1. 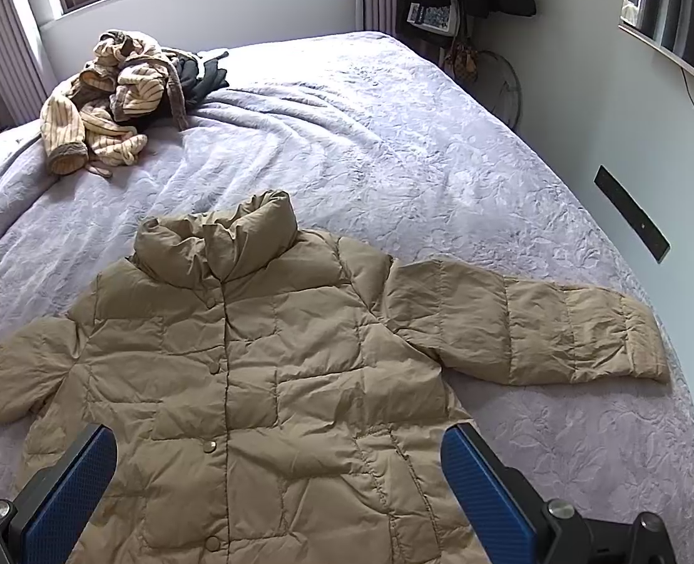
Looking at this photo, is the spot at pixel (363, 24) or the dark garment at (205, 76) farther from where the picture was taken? The spot at pixel (363, 24).
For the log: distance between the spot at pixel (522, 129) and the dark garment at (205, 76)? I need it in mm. 1461 mm.
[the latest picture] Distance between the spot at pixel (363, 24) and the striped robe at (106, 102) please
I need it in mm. 1307 mm.
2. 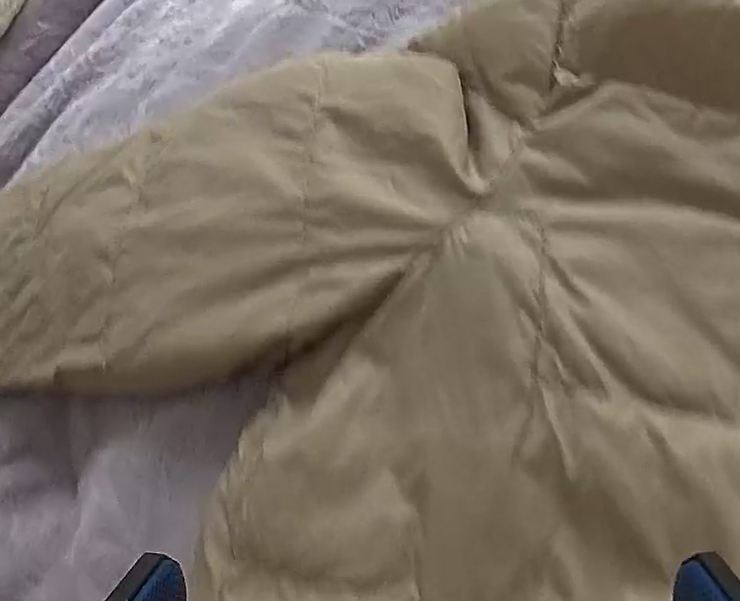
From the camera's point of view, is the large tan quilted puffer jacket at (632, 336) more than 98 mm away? Yep.
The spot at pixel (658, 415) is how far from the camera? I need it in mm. 160 mm.
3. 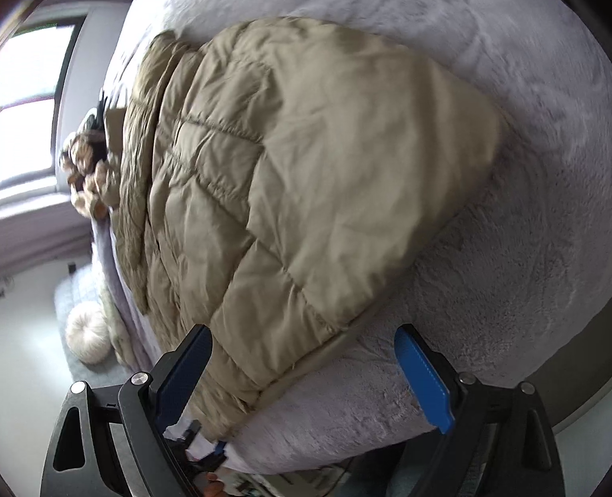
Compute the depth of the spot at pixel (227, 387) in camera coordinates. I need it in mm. 176 mm.
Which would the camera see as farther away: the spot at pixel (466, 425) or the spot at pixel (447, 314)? The spot at pixel (447, 314).
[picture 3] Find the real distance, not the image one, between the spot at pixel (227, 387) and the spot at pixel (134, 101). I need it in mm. 384 mm.
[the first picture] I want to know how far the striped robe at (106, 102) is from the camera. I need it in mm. 831 mm.
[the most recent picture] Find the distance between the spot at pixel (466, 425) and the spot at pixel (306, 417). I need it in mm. 151 mm.
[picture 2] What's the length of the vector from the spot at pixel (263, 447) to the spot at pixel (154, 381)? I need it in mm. 72 mm.
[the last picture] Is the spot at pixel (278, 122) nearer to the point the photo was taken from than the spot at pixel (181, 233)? Yep.
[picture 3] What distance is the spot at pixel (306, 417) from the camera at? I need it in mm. 161 mm.
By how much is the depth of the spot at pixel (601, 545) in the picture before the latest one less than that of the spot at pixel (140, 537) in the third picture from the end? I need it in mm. 135 mm.
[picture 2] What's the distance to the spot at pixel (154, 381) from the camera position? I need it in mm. 241 mm.
